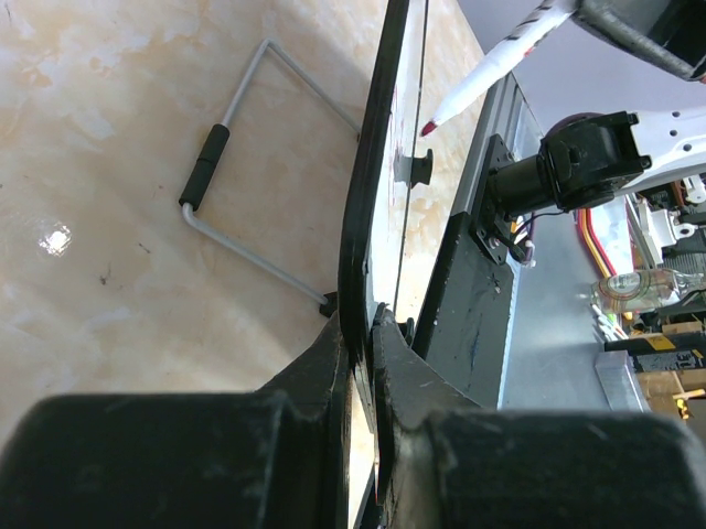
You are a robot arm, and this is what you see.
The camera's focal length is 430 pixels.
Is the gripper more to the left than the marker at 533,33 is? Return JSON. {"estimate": true}
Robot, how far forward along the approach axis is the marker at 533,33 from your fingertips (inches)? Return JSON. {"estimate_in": 3.0}
